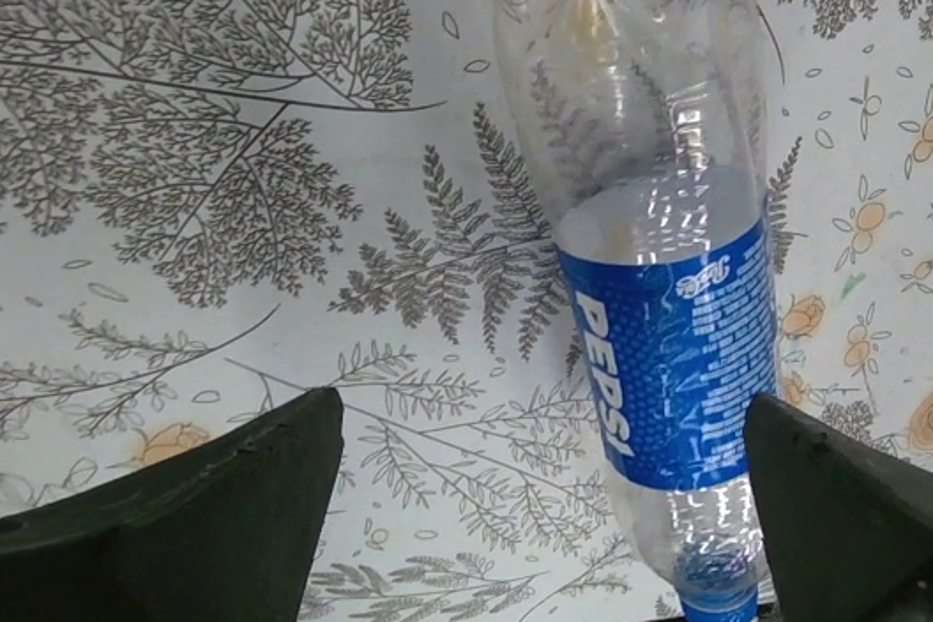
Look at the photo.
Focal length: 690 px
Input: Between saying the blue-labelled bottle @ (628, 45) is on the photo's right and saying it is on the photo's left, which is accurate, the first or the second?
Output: The first.
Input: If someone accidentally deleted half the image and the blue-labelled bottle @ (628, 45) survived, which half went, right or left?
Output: Left.
